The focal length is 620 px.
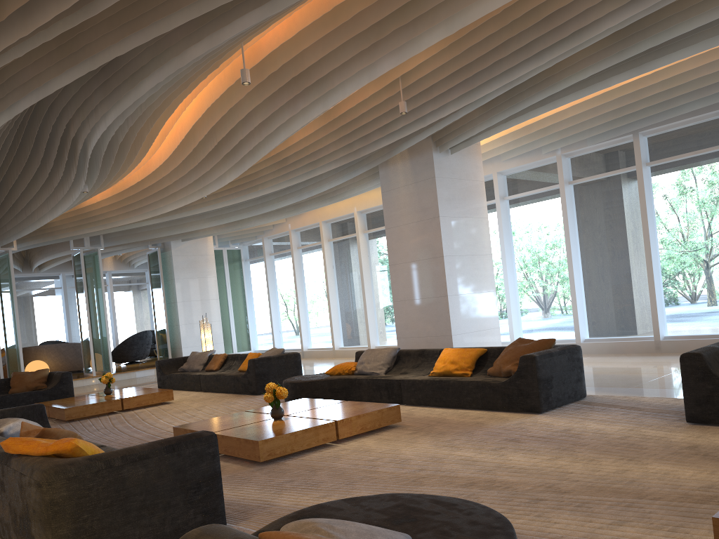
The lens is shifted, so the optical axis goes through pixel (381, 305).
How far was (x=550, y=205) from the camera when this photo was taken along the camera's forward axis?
11.3m

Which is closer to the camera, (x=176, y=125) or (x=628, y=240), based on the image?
(x=176, y=125)

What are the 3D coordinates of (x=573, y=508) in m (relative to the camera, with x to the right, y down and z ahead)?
(1.03, 1.09, 3.35)

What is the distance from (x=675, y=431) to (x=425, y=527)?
10.3ft

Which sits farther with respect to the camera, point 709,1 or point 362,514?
point 709,1

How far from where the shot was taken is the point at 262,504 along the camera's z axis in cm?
400

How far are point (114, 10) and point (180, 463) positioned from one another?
12.2 ft

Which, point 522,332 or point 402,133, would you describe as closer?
point 402,133

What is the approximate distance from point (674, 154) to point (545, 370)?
5.56 m

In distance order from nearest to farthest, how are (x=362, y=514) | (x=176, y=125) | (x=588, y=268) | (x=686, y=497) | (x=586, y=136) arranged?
(x=362, y=514)
(x=686, y=497)
(x=176, y=125)
(x=586, y=136)
(x=588, y=268)

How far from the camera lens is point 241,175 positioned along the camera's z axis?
37.8ft

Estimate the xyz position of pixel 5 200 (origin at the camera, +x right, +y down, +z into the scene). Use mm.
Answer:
(-7385, -2069, 12260)

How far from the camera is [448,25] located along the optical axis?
17.9ft

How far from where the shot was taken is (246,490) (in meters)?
4.37

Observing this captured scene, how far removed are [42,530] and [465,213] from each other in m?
8.20

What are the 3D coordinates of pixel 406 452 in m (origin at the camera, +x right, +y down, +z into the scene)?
(0.20, 1.18, 5.00)

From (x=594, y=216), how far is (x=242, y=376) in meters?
6.50

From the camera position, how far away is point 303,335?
666 inches

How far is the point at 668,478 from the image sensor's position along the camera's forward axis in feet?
12.0

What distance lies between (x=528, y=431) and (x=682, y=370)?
4.32 ft

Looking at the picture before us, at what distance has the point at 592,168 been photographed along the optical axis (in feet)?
35.0

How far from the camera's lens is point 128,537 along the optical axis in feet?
10.5

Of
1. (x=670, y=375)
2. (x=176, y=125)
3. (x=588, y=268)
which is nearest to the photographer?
(x=670, y=375)
